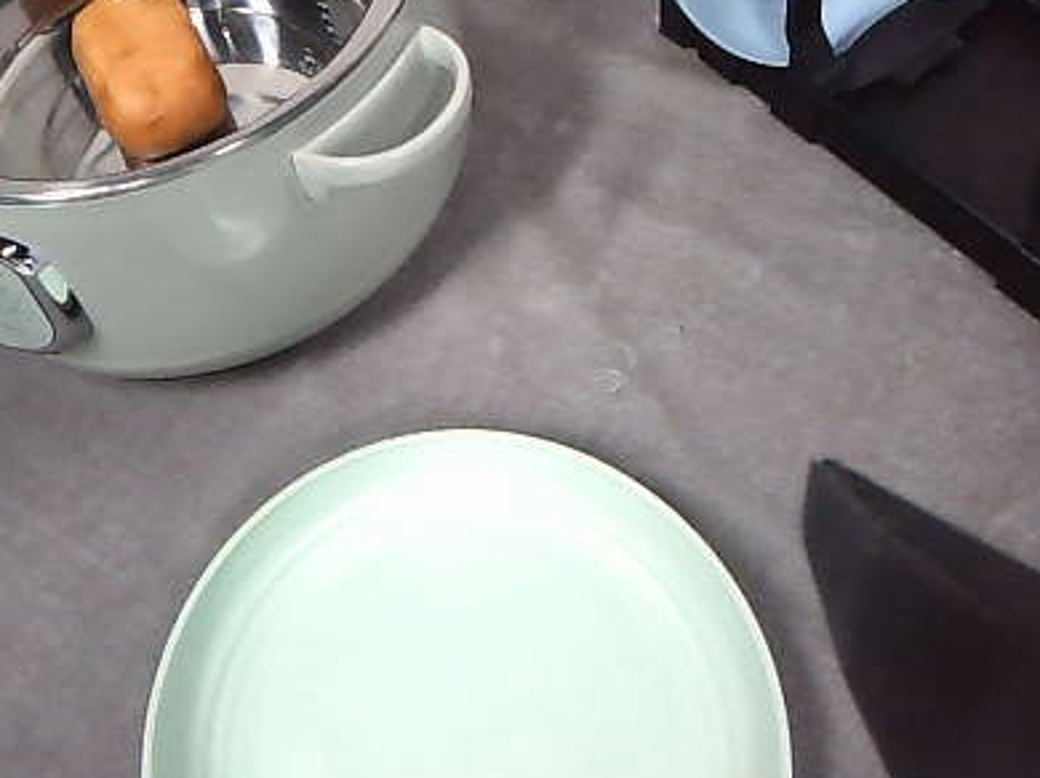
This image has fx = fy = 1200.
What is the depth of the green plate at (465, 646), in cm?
38.8
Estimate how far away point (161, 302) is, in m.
0.428
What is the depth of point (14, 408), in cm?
50.6
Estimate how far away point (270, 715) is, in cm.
40.4
